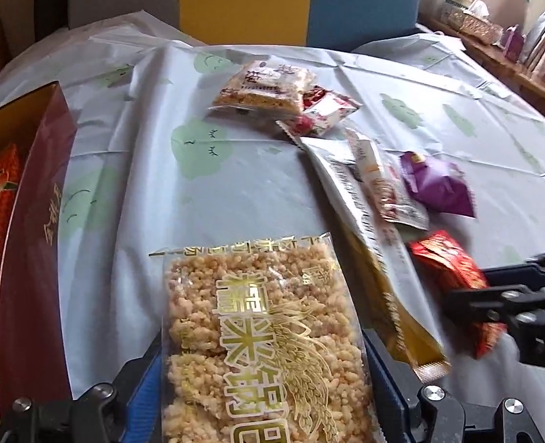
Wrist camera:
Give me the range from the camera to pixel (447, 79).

39.8cm

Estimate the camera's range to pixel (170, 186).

16.8cm

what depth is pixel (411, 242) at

16.5cm

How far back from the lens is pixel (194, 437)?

7.2cm

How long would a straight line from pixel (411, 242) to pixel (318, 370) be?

10.9cm

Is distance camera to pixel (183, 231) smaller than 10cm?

no

